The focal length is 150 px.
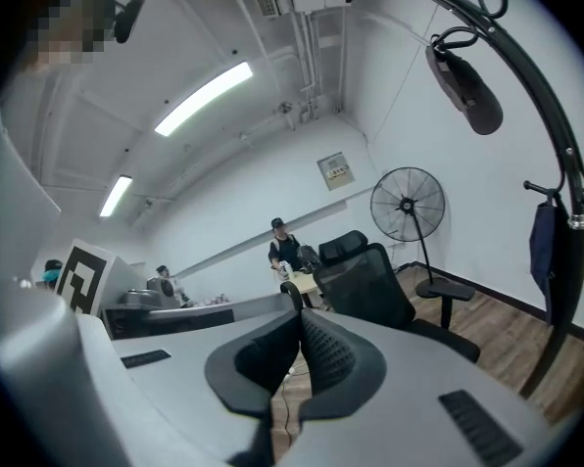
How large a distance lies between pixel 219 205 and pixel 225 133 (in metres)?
1.364

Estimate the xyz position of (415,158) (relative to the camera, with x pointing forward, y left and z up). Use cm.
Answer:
(134.7, -147.1, 92.1)

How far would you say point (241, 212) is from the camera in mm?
2766

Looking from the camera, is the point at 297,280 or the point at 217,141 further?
the point at 217,141

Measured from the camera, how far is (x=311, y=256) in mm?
1662

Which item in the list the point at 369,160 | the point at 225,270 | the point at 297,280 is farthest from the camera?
the point at 225,270

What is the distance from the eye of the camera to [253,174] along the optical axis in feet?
8.927

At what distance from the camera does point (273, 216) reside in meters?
2.663

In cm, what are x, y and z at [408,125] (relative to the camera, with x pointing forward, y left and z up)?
(121.4, -131.5, 125.9)

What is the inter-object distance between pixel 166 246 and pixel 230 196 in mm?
2250

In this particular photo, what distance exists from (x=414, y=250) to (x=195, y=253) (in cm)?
437.5

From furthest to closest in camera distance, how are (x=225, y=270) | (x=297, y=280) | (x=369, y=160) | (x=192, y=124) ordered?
1. (x=225, y=270)
2. (x=369, y=160)
3. (x=192, y=124)
4. (x=297, y=280)

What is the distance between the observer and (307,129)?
2541 mm

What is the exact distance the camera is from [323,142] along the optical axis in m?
2.490

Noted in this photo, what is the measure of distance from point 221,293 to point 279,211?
2093 mm

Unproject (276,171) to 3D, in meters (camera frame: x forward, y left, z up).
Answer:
(2.645, 0.286, 1.144)

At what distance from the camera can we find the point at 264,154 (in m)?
2.685

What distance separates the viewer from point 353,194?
2.434m

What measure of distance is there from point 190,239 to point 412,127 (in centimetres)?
423.2

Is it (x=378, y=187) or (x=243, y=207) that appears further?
(x=243, y=207)

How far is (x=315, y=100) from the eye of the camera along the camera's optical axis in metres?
2.060

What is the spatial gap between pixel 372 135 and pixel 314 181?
1.286 meters
